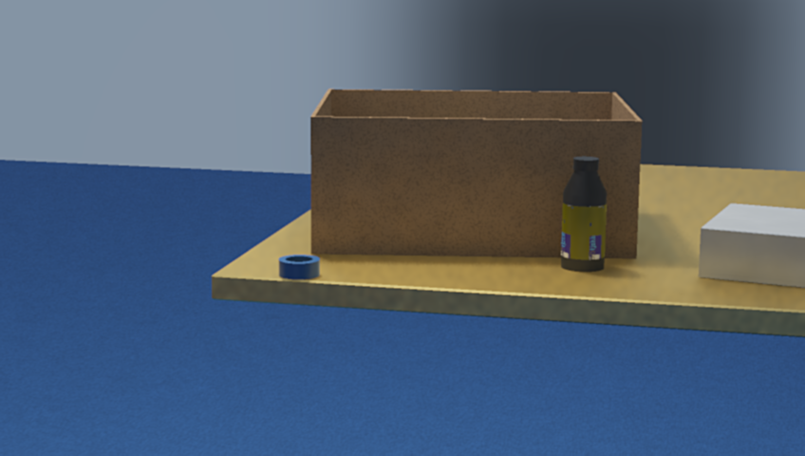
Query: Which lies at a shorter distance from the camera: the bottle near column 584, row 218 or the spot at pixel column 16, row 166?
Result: The bottle near column 584, row 218 is the nearer one.
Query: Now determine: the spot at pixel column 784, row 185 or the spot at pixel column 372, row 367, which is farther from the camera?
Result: That's the spot at pixel column 372, row 367.
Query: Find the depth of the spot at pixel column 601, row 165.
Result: 1.91 m.
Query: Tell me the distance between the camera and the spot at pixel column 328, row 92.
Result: Roughly 2.16 m from the viewpoint.
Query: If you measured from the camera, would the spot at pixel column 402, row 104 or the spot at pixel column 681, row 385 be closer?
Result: The spot at pixel column 402, row 104 is closest.
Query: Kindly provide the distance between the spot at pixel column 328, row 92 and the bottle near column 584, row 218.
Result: It comes to 0.48 m.
